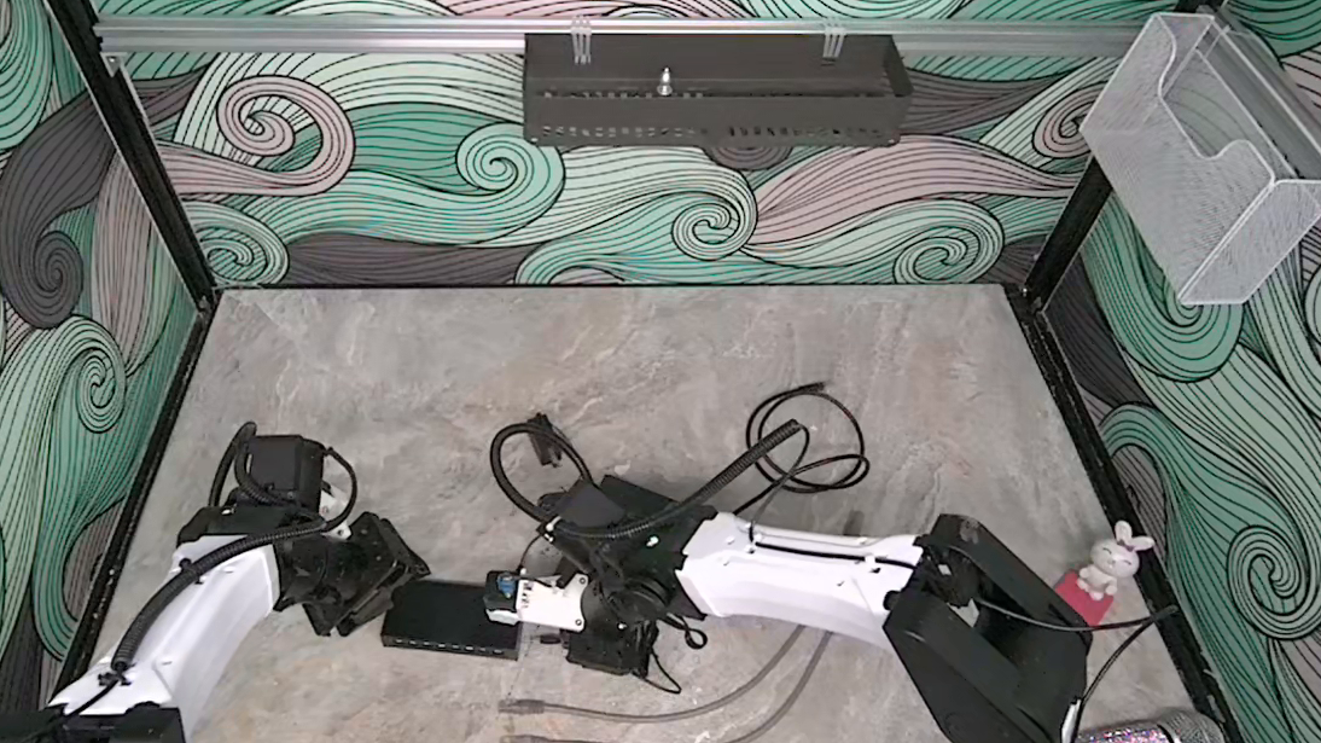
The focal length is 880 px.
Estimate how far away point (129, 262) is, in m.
1.099
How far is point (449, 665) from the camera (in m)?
0.897
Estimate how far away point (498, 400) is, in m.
1.128
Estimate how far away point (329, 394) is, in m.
1.128
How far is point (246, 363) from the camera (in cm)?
116.6
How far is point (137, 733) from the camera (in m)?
0.427
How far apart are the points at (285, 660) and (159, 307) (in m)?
0.540
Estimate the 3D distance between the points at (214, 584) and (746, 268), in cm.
89.2
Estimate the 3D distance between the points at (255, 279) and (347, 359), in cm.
22.8
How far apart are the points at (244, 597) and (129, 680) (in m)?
0.122
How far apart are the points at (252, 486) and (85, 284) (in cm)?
46.5
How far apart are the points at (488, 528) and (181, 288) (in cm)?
59.7
